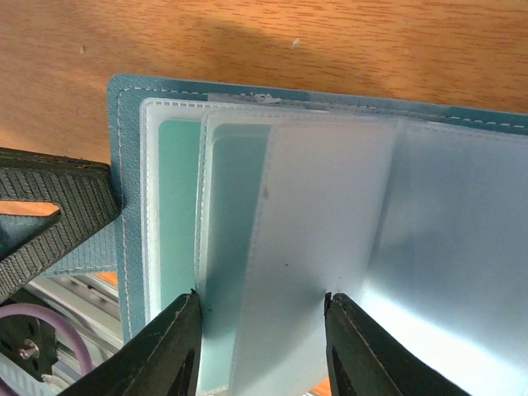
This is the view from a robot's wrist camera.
the cover at pixel x=124, y=165 L-R distance from jaws ... 0.041 meters to the left.
the translucent sleeve leaf at pixel x=313, y=248 distance from fingertips ... 0.024 meters.
offset from gripper axis to the teal card at pixel x=177, y=207 ... 0.025 meters to the left, then 0.027 meters up.
